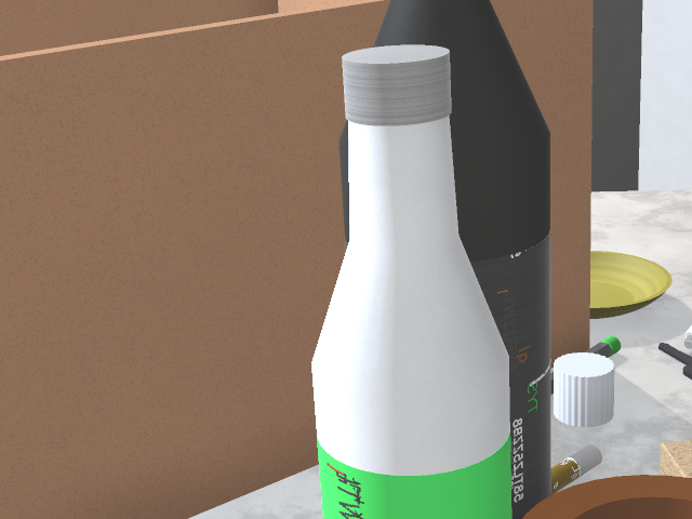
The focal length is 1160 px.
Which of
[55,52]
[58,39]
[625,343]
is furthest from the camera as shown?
[58,39]

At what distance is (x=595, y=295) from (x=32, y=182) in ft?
1.372

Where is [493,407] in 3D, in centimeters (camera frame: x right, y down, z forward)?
(4.3, 4.3, 33.7)

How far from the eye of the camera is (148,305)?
0.494 metres

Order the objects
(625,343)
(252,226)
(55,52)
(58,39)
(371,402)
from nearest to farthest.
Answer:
(371,402), (55,52), (252,226), (625,343), (58,39)

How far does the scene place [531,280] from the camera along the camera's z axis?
411 mm

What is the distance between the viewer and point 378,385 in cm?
32.6

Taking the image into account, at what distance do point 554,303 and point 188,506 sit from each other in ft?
0.789

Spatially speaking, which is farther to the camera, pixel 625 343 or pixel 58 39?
pixel 58 39

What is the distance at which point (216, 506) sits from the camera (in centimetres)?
54.1

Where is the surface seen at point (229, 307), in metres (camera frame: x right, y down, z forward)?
(-0.052, 0.022, 0.519)

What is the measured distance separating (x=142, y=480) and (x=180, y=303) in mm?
82

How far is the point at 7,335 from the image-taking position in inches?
18.03

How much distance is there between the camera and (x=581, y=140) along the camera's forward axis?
632 millimetres

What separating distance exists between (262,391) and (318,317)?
0.044 metres

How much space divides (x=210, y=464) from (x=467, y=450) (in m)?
0.226

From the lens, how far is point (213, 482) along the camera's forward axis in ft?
1.761

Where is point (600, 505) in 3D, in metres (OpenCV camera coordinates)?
(0.096, 0.092, 0.435)

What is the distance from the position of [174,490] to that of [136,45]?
20.1cm

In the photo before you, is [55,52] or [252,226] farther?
[252,226]

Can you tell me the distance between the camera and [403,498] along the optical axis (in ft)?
1.099

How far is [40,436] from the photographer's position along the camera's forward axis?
477 millimetres
